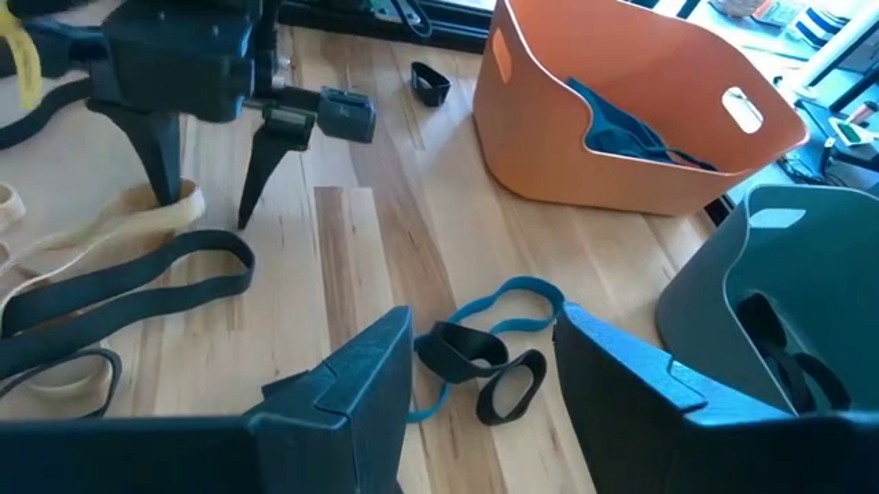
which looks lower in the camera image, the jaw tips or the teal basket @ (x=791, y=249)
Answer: The jaw tips.
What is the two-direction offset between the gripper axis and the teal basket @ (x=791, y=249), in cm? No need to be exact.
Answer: 28 to the right, then 8 down
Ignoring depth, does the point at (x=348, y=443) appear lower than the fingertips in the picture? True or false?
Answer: True.
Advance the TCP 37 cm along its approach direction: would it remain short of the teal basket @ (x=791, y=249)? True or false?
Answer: False.
